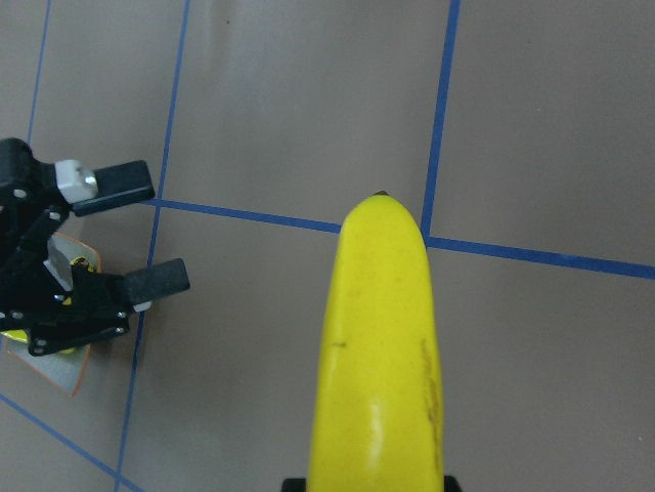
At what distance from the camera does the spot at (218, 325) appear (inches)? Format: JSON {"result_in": 24}
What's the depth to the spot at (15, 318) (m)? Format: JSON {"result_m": 0.26}
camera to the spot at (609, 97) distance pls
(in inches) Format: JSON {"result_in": 15}
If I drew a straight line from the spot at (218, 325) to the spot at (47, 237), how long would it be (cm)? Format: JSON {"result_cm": 39}
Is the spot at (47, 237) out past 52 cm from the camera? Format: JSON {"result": false}
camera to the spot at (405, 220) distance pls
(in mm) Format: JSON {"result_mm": 177}
